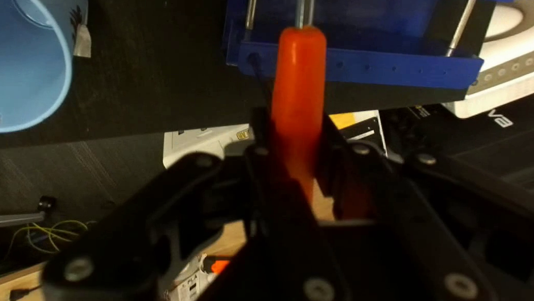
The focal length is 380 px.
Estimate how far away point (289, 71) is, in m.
0.142
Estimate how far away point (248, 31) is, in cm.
29.4
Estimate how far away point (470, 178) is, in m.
0.111
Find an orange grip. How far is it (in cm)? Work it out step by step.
Location: (298, 95)
Opposite edges: (271, 110), (322, 115)
Apparent size = √((322 - 271)² + (115 - 110)²) = 51 px
Real size ≈ 1.9 cm
Depth = focal length × real size / apparent size = 380 × 1.9 / 51 = 14.2 cm
